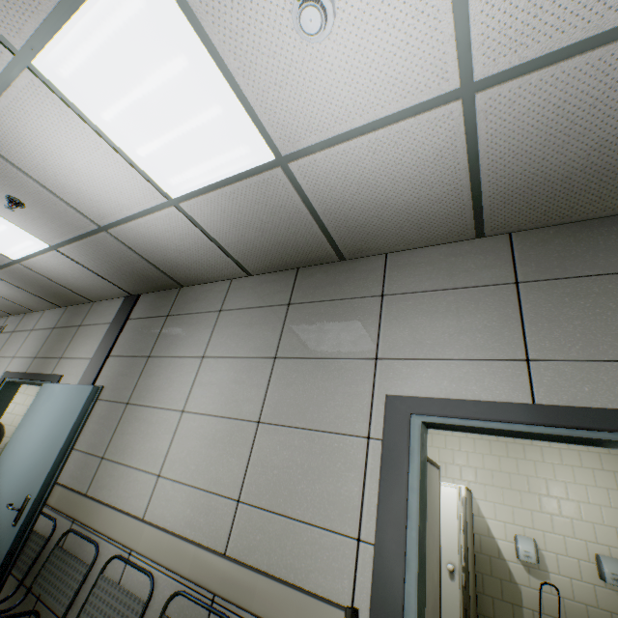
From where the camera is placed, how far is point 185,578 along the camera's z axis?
6.04ft

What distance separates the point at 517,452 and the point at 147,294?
644cm

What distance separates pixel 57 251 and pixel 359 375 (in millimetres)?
3557

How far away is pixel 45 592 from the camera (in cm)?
220

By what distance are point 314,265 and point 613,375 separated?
201 cm

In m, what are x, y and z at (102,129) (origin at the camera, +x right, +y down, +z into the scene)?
(-1.27, -1.10, 1.90)

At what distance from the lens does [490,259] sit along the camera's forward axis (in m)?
2.00

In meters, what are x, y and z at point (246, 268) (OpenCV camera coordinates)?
(-0.60, -0.39, 2.97)

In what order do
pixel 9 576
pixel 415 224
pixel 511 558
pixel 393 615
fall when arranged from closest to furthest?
pixel 393 615 < pixel 415 224 < pixel 9 576 < pixel 511 558

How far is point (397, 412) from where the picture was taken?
1770mm

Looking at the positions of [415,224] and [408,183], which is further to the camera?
[415,224]

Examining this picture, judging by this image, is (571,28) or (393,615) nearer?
(571,28)

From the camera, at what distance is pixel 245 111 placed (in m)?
1.65

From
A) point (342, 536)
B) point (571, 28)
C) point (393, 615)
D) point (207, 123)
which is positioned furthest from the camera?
point (207, 123)

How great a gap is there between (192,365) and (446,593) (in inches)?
173

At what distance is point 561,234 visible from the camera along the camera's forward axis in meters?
1.86

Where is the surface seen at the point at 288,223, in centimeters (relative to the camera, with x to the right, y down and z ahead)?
(-16, -64, 232)

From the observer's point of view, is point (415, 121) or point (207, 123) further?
point (207, 123)

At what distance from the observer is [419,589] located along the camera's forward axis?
55.6 inches

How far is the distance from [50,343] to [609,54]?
6212 mm

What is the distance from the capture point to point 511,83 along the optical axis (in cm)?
131

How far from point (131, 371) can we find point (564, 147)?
384cm

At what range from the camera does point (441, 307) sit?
1985 millimetres
